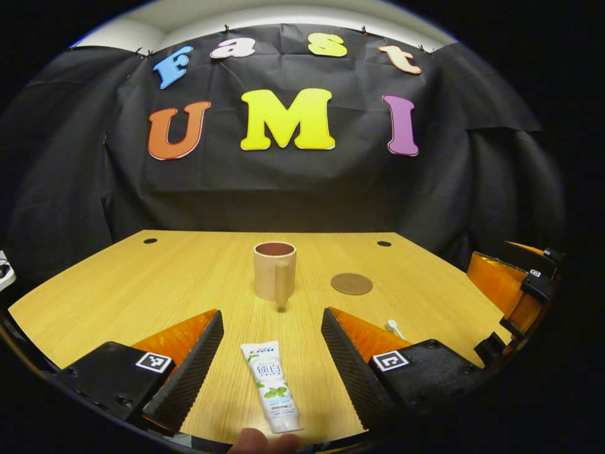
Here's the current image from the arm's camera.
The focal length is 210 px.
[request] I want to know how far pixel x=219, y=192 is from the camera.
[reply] 63cm.
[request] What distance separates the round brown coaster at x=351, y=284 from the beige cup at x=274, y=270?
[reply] 17cm.
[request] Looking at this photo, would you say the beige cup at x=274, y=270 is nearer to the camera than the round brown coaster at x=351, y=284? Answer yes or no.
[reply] Yes.
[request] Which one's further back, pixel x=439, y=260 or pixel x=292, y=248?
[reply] Pixel x=439, y=260.
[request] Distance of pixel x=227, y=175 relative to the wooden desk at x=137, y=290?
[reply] 49cm.
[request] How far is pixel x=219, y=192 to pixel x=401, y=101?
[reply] 83cm.
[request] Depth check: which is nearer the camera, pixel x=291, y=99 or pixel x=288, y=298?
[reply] Pixel x=288, y=298.
